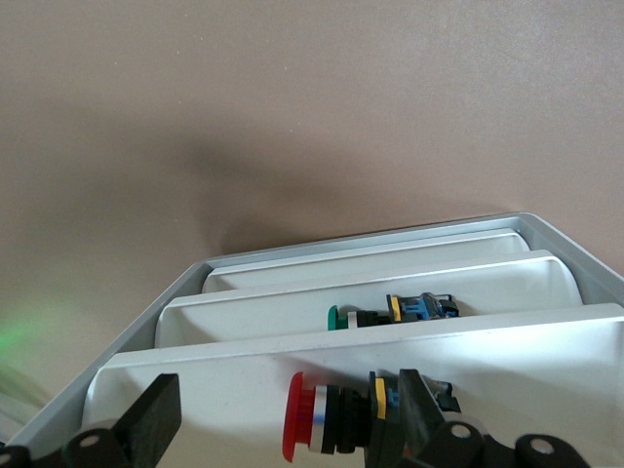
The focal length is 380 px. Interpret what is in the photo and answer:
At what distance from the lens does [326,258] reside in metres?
0.302

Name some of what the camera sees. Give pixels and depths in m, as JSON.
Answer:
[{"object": "red-capped button", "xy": [322, 429], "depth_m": 0.159}]

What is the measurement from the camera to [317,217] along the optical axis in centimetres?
31.9

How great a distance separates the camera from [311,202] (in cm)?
31.5

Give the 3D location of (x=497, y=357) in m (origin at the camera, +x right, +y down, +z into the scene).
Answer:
(0.079, 0.051, 0.162)

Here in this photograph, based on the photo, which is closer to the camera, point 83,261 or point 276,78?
point 276,78

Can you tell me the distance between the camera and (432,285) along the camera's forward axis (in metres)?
0.227

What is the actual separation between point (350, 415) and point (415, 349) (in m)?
0.040

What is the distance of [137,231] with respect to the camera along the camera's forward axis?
354 mm

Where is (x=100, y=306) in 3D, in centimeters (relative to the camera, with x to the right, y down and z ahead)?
(-22.6, 7.2, 39.6)

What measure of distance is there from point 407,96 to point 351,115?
4.2cm

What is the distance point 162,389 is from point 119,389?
0.285 feet

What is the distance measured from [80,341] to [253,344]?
0.336 meters

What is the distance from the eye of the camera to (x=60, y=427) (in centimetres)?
18.1

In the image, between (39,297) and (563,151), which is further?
(39,297)

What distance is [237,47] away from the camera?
278 mm

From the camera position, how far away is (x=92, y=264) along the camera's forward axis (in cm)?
37.8
